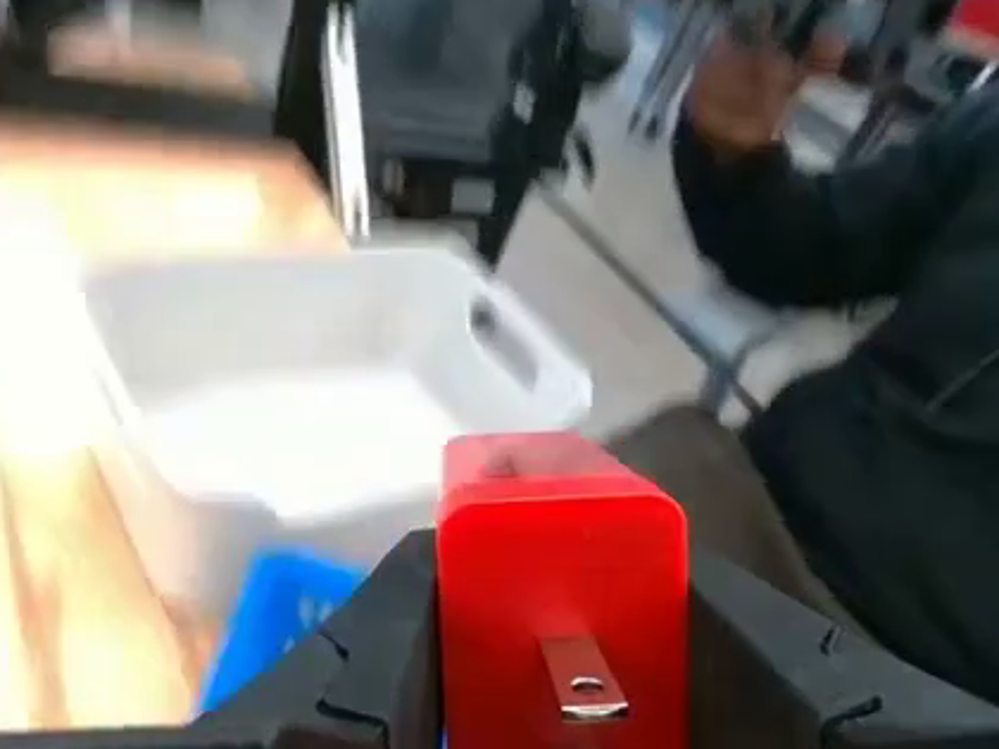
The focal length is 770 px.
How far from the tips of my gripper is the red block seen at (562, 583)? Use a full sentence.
Distance from the claw tips to the red block seen at (562, 583) is estimated at 26 millimeters.
